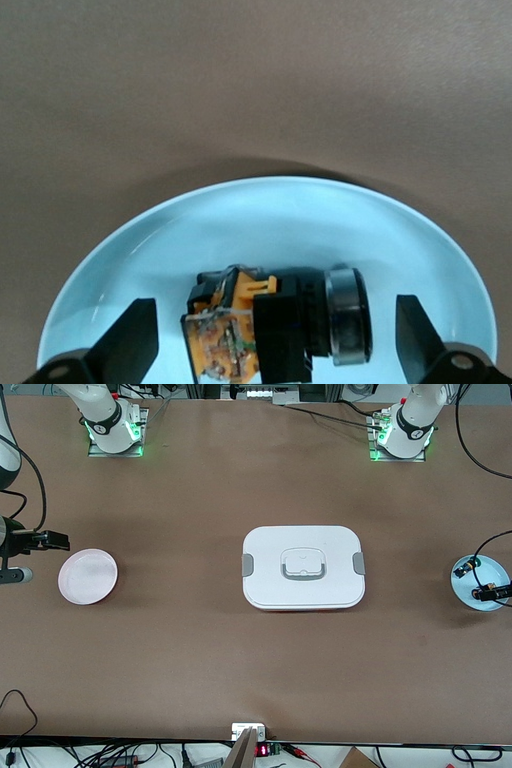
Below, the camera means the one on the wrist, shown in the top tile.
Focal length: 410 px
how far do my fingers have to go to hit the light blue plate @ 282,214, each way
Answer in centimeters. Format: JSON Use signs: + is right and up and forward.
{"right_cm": 0, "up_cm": 4, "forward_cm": 0}

